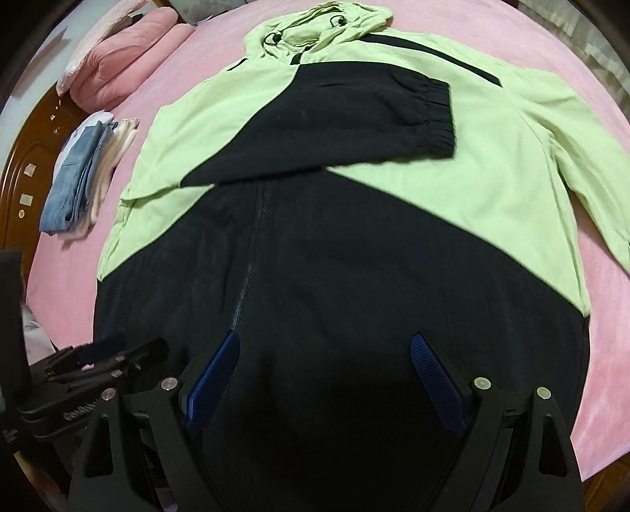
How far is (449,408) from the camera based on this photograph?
6.7 centimetres

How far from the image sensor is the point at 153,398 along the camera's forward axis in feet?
0.19

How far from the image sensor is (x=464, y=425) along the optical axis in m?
0.06

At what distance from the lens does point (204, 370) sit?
0.08 meters

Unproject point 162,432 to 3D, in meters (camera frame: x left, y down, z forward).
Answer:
(0.044, 0.047, 0.045)

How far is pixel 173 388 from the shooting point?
0.212ft

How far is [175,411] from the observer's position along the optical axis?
0.06 m

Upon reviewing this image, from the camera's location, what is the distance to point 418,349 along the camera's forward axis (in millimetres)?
102

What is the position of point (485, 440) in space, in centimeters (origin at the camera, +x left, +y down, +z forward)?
(-4.7, 4.9, 4.2)

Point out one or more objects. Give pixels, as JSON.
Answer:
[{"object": "green-and-black hooded jacket", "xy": [453, 189]}]

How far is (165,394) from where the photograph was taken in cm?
6.1
